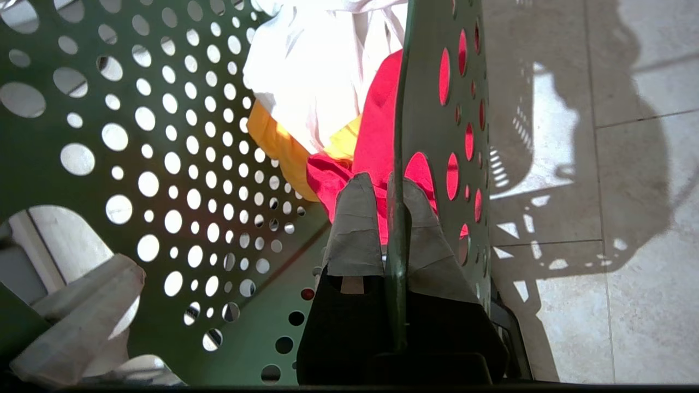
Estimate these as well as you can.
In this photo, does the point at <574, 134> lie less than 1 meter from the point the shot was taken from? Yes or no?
yes
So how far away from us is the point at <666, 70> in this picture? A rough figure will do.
about 0.52 meters
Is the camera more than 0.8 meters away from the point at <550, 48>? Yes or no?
no
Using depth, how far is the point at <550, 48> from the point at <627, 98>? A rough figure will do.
about 0.14 meters
